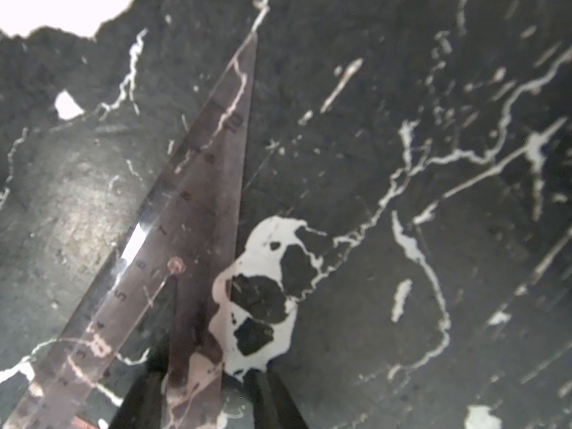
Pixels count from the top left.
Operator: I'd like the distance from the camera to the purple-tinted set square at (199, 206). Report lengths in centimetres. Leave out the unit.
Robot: 8
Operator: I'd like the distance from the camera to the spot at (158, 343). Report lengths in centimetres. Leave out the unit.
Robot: 9
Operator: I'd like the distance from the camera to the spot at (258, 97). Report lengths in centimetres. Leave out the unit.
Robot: 8
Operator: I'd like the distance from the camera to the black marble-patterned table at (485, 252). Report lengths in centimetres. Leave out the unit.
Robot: 10
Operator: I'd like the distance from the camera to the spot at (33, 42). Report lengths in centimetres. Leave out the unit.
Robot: 7
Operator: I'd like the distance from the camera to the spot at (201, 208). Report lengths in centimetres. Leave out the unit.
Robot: 8
